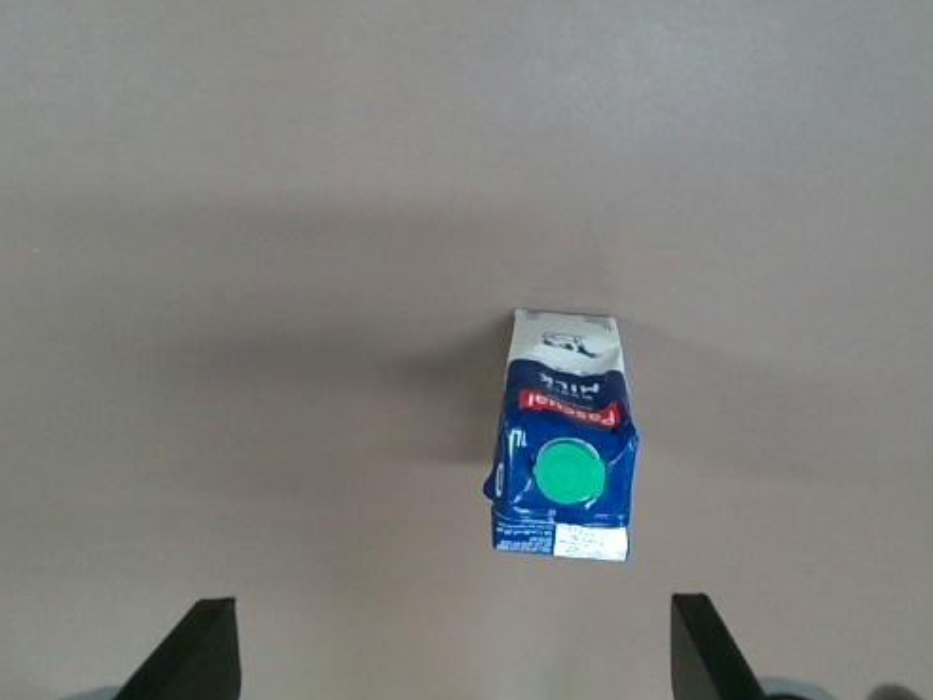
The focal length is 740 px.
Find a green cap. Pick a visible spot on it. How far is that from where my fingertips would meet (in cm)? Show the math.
Where the fingertips would meet: at (455, 607), depth ≈ 16.4 cm
Green cap: at (567, 469), depth ≈ 36.4 cm
Ahead = object depth - fingertip depth = 36.4 - 16.4 = 20.0 cm
Right of the fingertips ≈ 4.3 cm
Down from the fingertips ≈ 0.4 cm
Straight-line distance = √(ahead² + right² + down²) = √(20.0² + 4.3² + 0.4²) = 20.5 cm
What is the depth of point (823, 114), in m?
0.504
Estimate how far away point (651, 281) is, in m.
0.541
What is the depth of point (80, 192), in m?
0.538
